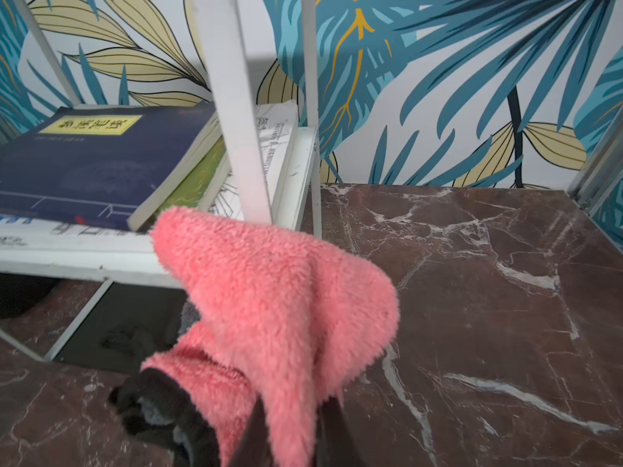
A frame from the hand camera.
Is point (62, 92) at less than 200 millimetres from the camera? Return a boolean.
False
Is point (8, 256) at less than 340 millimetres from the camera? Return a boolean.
True
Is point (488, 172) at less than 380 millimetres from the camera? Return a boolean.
False
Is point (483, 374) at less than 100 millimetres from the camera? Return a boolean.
False
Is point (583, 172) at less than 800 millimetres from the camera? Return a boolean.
True
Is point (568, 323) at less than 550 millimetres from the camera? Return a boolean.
True
